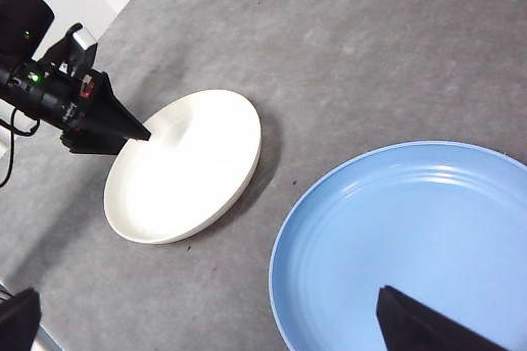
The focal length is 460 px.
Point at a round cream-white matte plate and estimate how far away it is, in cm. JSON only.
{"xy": [172, 183], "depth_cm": 51.3}
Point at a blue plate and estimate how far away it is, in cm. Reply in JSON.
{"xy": [423, 218], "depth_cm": 34.1}
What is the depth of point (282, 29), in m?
0.566
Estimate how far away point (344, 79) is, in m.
0.466
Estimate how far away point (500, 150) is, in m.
0.346
